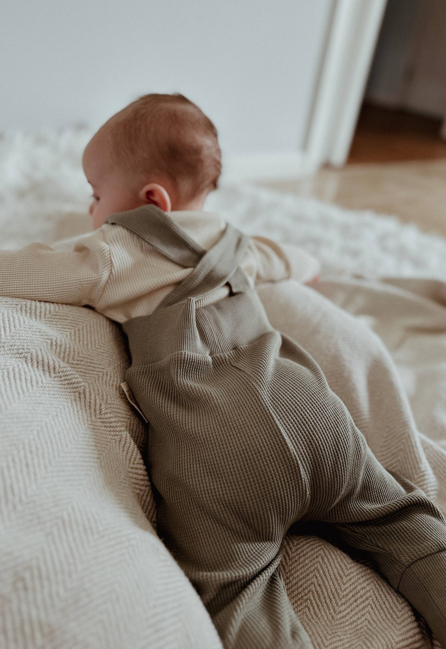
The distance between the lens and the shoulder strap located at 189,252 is eighty-nine centimetres.
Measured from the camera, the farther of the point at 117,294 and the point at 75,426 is the point at 117,294.
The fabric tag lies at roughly eighty-one centimetres from the camera.
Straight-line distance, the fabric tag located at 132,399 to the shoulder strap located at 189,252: eighteen centimetres.
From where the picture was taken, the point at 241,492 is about seventy-three centimetres away.
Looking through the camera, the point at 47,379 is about seventy-seven centimetres away.
